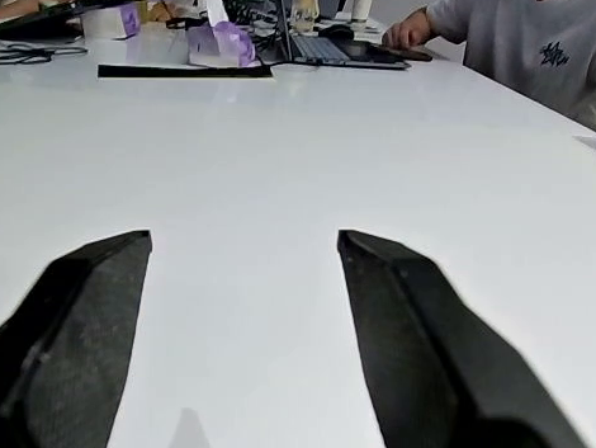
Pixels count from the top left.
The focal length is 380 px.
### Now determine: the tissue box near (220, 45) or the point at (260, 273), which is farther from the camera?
the tissue box near (220, 45)

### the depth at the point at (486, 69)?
84.7 cm

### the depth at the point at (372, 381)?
7.9 cm

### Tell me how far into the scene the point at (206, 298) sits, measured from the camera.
18.8 cm

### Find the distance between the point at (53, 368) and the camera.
5.5 cm

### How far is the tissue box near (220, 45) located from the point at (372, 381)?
58.2 cm

